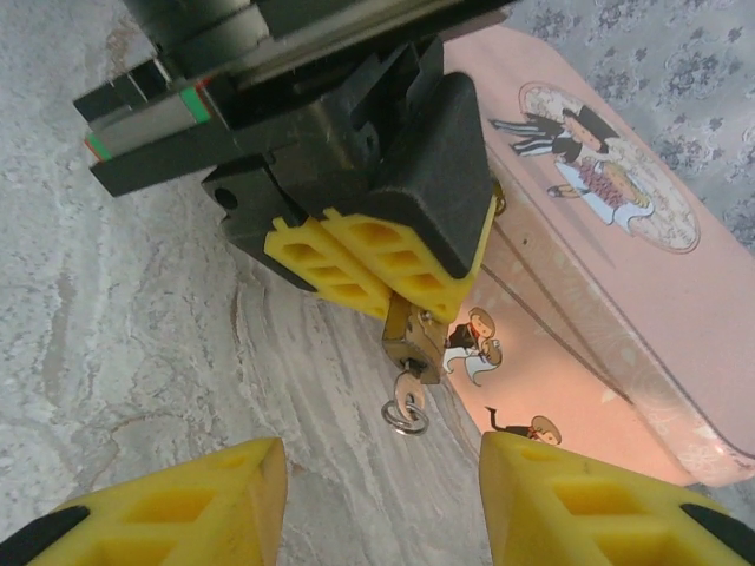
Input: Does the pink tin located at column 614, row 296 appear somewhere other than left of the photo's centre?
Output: Yes.
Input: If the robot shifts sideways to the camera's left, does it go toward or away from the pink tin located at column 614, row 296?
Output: Away from.
